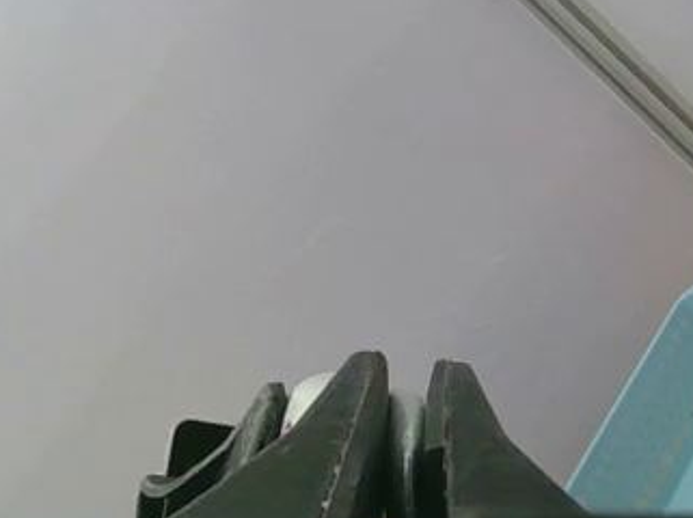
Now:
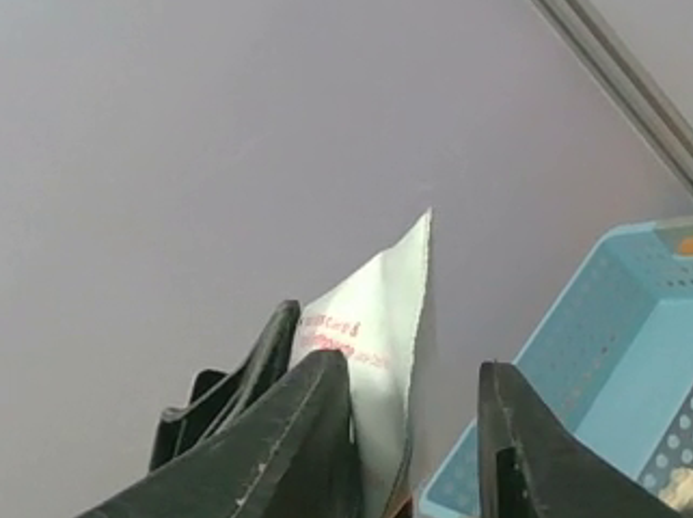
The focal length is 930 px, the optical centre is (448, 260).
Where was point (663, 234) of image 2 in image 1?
out of view
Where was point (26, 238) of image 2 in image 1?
[106, 341]
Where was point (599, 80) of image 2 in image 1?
[663, 138]
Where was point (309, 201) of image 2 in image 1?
[379, 284]
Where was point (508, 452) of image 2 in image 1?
on the gripper
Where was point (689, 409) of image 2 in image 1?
out of view
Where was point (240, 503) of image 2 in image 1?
on the gripper
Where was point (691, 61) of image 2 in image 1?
out of view
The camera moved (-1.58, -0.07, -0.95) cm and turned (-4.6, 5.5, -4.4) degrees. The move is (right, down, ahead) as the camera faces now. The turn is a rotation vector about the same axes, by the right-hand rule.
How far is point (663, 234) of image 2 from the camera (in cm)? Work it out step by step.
Match in image 1: out of view, so can't triangulate
Depth ≈ 75.6 cm
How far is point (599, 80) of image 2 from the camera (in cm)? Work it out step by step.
Match in image 1: (663, 138)
Lens distortion: small
Corrected for the turn = (663, 138) rotated by (4.6, -5.5, 4.4) degrees = (584, 77)
Shift in x = 584 − 599 = -15 px
Pixels from centre = 584 − 448 = 136 px
Depth = (focal length × move right − pixels from centre × move ahead) ÷ shift = (930 × (-1.58) − 136 × (-0.95)) ÷ (-15) = (-1469.4 − (-129.2)) ÷ (-15) = -1340.2 ÷ (-15) = 89.3 cm
